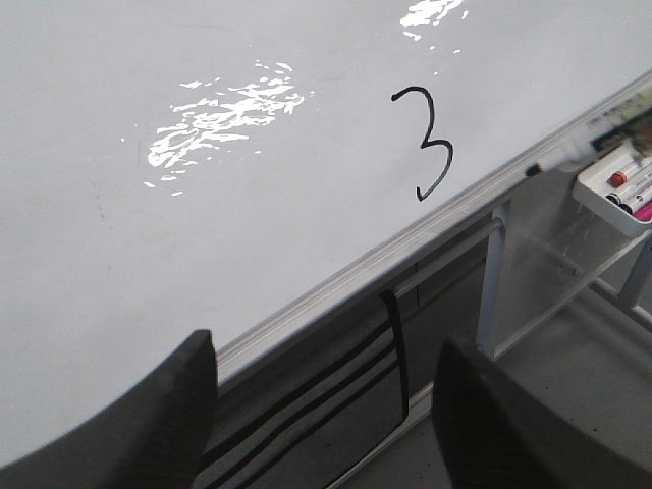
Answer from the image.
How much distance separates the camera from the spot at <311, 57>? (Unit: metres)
Approx. 0.311 metres

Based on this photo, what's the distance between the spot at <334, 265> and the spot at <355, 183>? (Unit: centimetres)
Approx. 5.5 centimetres

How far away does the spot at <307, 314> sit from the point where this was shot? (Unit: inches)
Approx. 12.8 inches

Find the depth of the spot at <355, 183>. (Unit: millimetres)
Approx. 329 millimetres

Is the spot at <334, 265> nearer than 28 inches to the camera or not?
Yes

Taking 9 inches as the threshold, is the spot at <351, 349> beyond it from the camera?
Yes

